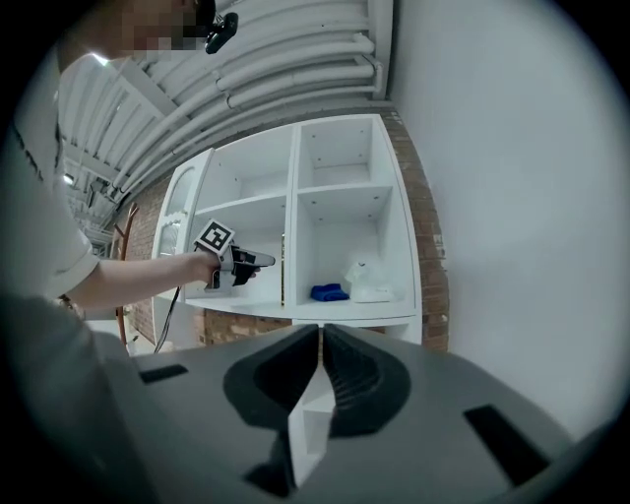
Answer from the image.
Tell me if point (405, 259) is farther away than point (350, 174). True or false? -> False.
Tell me if point (346, 310) is farther away than point (239, 144). True or false? -> False.
Tell me if point (255, 340) is farther away than point (359, 234). True or false? -> False.
Estimate, in the real 3D scene, the distance from point (405, 259) to point (346, 310). (Unit: cm) Round it. -> 18 centimetres.
From point (306, 311), how far is point (359, 234) in cm? Round it. -> 37 centimetres.
